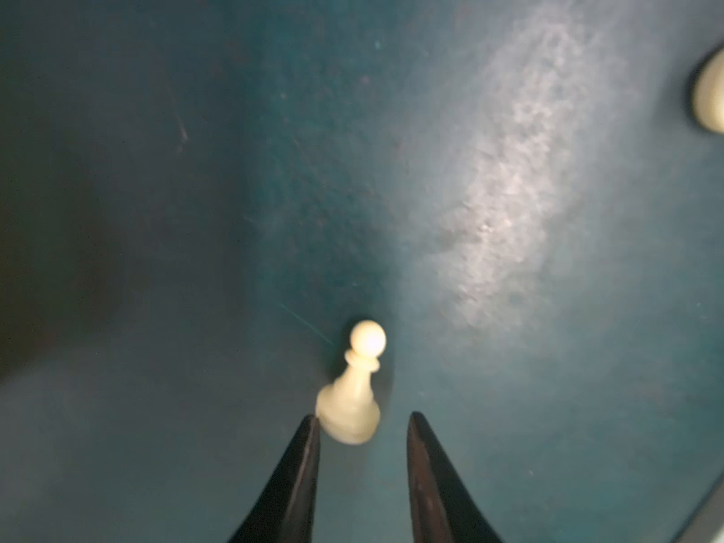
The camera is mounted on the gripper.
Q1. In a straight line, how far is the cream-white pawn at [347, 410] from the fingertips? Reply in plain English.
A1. The gap between the jaw tips and the cream-white pawn at [347, 410] is about 0.009 metres.

